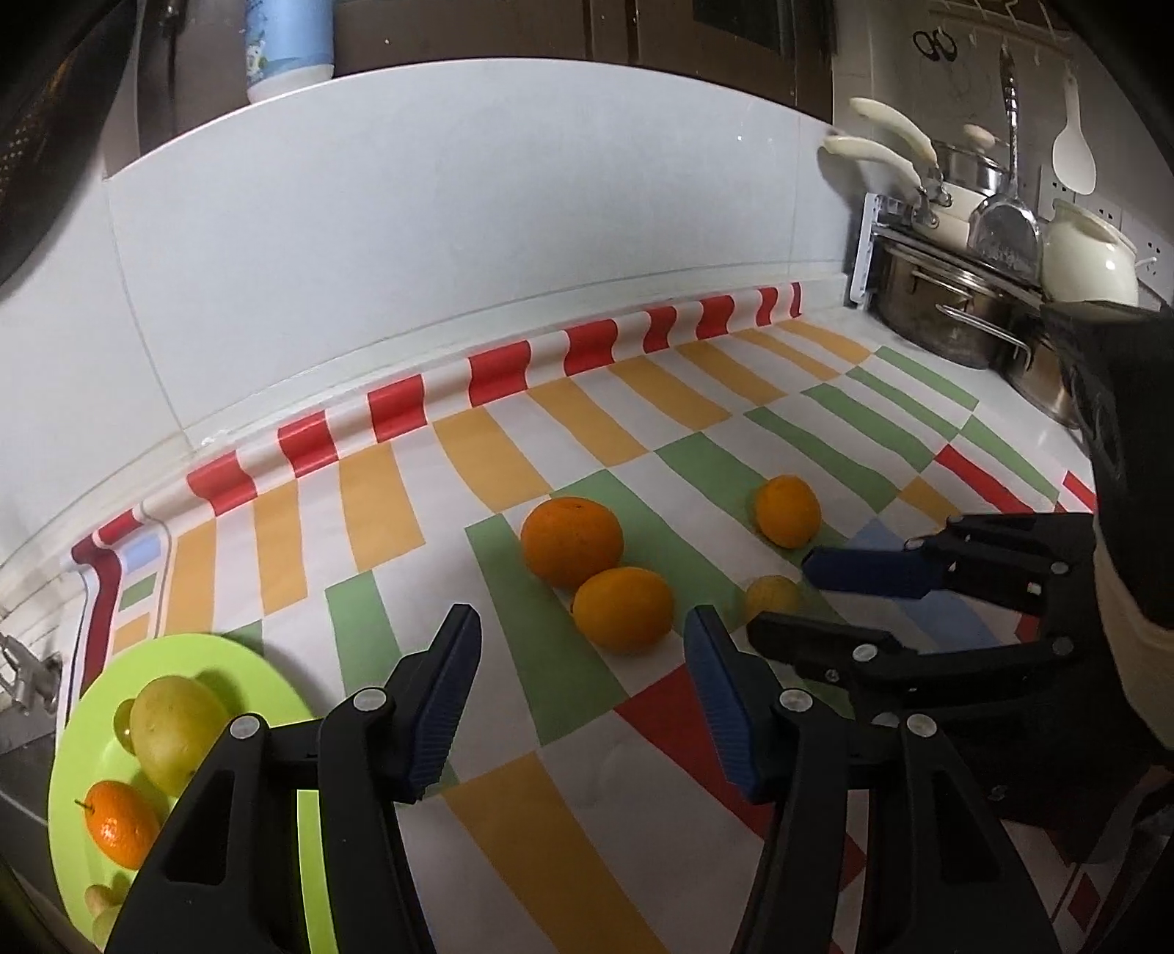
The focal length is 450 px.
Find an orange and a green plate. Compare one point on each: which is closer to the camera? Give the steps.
Orange: at (572, 538), depth ≈ 17.5 cm
Green plate: at (246, 684), depth ≈ 13.5 cm
Compare the depths: 13.5 < 17.5
Closer: green plate
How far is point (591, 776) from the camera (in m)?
0.13
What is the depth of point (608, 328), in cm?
32.4
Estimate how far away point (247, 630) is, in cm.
17.3
